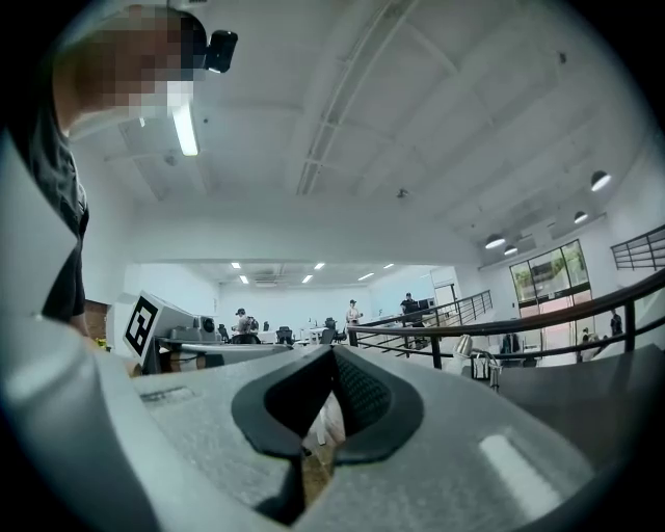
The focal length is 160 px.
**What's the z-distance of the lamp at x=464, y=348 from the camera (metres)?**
0.32 m.

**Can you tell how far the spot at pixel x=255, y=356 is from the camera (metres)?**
0.11 m.

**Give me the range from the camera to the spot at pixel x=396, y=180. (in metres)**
2.74 m.

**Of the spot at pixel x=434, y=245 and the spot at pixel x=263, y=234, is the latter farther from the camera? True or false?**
False.

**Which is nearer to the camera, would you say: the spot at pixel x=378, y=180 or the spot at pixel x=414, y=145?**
The spot at pixel x=414, y=145.

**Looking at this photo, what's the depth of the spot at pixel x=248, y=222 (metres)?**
2.21 m.

